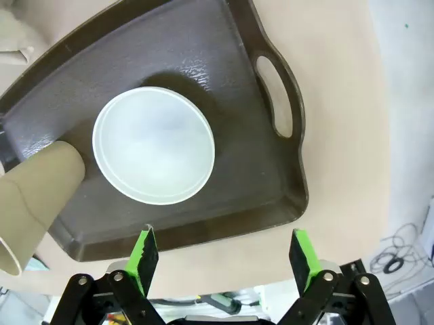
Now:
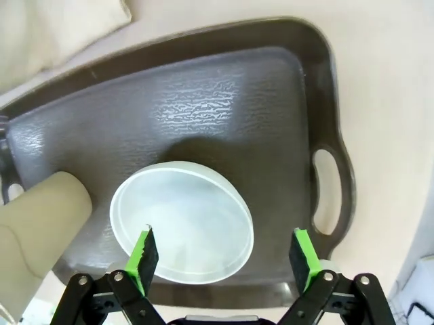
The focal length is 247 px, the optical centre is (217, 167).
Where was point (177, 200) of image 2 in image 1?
[152, 134]
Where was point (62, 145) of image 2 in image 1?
[52, 117]
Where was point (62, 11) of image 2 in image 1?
[36, 12]
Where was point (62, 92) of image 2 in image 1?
[46, 71]
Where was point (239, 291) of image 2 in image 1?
[231, 219]
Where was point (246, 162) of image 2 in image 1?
[201, 85]
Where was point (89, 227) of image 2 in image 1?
[87, 189]
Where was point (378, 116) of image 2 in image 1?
[305, 22]
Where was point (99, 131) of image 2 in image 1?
[80, 95]
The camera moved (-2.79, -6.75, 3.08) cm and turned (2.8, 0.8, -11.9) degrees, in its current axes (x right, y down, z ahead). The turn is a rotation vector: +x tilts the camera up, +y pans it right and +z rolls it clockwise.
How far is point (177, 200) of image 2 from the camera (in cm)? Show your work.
Same point in image 1: (152, 134)
Lens distortion: small
Corrected for the turn = (152, 134) rotated by (-2.8, -0.8, 11.9) degrees = (156, 133)
Shift in y = 133 - 200 = -67 px
Pixels from centre = 133 - 167 = -34 px
Depth = (focal length · move down - pixels from centre · move ahead) / shift = (247 · (-6.75) - (-34) · 3.08) / (-67) = (-1667.25 - (-104.72)) / (-67) = -1562.53 / (-67) = 23.3 cm
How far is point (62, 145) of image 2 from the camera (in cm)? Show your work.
Same point in image 1: (52, 117)
Lens distortion: too large to triangulate
Estimated depth ≈ 22.6 cm
